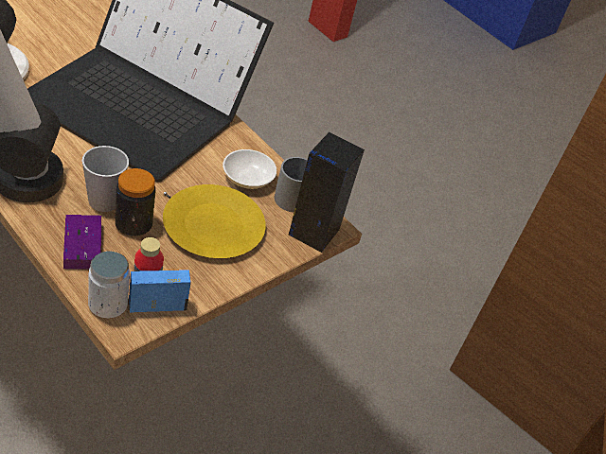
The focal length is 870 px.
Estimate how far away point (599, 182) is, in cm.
174.5
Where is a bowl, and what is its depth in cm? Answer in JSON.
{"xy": [249, 168], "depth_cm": 167.7}
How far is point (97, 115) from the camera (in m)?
1.69
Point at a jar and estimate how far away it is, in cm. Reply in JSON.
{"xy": [108, 285], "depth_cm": 131.4}
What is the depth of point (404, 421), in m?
2.17
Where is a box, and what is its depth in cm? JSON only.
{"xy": [325, 191], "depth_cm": 147.0}
